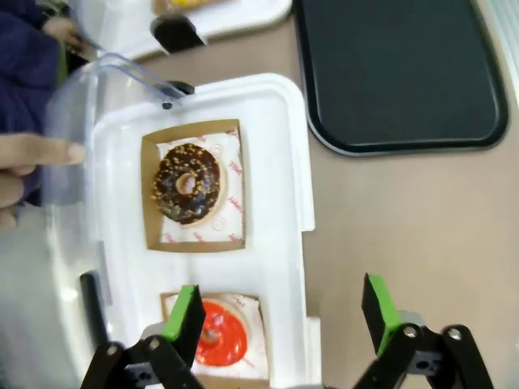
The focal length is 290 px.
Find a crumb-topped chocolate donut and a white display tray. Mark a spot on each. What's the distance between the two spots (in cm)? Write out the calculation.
Crumb-topped chocolate donut: at (186, 182), depth ≈ 33.6 cm
White display tray: at (265, 271), depth ≈ 33.5 cm
Difference across the image ≈ 13.8 cm
Depth difference = 33.6 - 33.5 = 0.1 cm
Straight-line distance = √(difference across the image² + depth difference²) = √(13.8² + 0.1²) = 13.8 cm
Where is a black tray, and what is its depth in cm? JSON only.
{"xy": [402, 77], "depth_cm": 30.4}
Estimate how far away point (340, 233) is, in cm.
32.1
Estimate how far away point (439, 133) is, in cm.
29.4
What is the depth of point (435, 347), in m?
0.085
